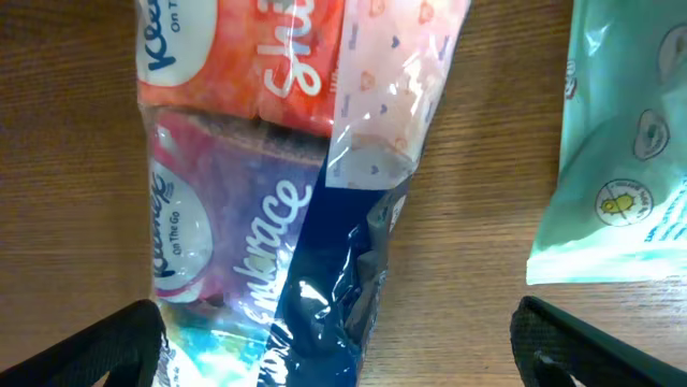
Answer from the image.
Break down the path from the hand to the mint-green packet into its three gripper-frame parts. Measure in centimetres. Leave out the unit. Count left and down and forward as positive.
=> -7.5, -1.9, +1.0
